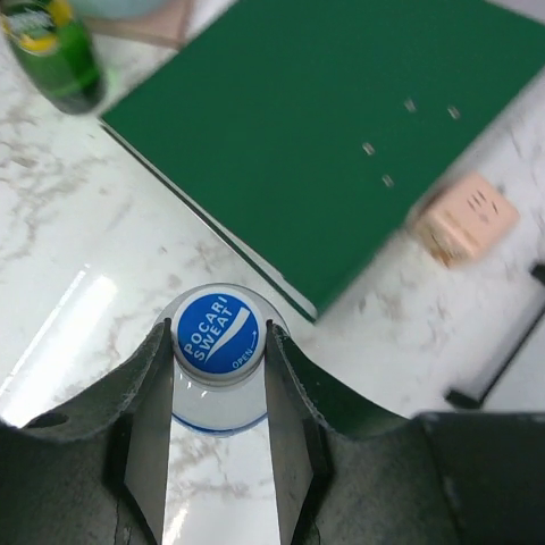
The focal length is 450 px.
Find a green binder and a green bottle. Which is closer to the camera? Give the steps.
Green binder: at (304, 122), depth ≈ 38.6 cm
Green bottle: at (50, 40), depth ≈ 34.2 cm
Depths: 34.2 < 38.6
Answer: green bottle
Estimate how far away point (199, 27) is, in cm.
45.8
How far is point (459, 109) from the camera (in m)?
0.36
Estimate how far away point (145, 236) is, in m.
0.42
